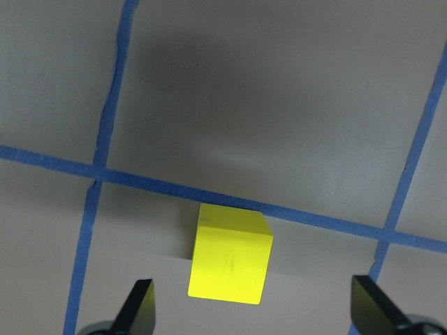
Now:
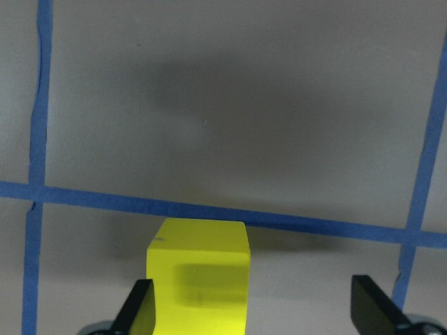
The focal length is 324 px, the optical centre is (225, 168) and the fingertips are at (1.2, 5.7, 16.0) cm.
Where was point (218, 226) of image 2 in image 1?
[244, 213]
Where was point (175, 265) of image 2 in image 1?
[218, 240]
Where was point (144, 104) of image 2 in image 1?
[194, 111]
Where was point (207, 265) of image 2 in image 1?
[241, 242]
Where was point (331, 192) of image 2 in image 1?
[330, 194]
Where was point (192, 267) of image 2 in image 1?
[230, 242]
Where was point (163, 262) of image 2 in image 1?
[209, 236]
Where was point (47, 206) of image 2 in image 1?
[105, 184]
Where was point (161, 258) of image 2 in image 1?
[208, 233]
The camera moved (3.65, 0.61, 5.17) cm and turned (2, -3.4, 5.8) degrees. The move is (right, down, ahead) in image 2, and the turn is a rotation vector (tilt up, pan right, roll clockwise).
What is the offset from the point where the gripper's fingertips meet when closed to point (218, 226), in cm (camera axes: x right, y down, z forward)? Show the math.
Same point in image 1: (244, 213)
Lens distortion: small
With the camera's turn undone = (244, 213) rotated by (-2, 3.4, -5.8) degrees = (269, 222)
Parallax in x = 269 − 218 = 51 px
Pixels from centre = 269 − 225 = 44 px
Depth = (focal length × move right − pixels from centre × move ahead) / parallax = (324 × 3.65 − 44 × 5.17) / 51 = (1182.6 − 227.48) / 51 = 955.12 / 51 = 18.7 cm
Right of the camera = (x − centre x) × depth / focal length = (218 − 225) × 18.7 / 324 = -0.4 cm
Down from the camera = (y − centre y) × depth / focal length = (226 − 168) × 18.7 / 324 = 3.3 cm
Offset = (right, down, depth) − fingertips = (-0.4, 3.3, 18.7) − (1.2, 5.7, 16.0) = (-1.6, -2.4, 2.7) cm
If I closed now, would that point be between the fingertips? no
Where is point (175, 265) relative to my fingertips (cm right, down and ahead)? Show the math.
Same point in image 1: (218, 240)
Lens distortion: small
With the camera's turn undone = (218, 240) rotated by (-2, 3.4, -5.8) degrees = (245, 251)
Parallax in x = 245 − 175 = 70 px
Pixels from centre = 245 − 225 = 20 px
Depth = (focal length × move right − pixels from centre × move ahead) / parallax = (324 × 3.65 − 20 × 5.17) / 70 = (1182.6 − 103.4) / 70 = 1079.2 / 70 = 15.4 cm
Right of the camera = (x − centre x) × depth / focal length = (175 − 225) × 15.4 / 324 = -2.4 cm
Down from the camera = (y − centre y) × depth / focal length = (265 − 168) × 15.4 / 324 = 4.6 cm
Offset = (right, down, depth) − fingertips = (-2.4, 4.6, 15.4) − (1.2, 5.7, 16.0) = (-3.6, -1.1, -0.6) cm
If I closed now, would that point be between the fingertips? maybe
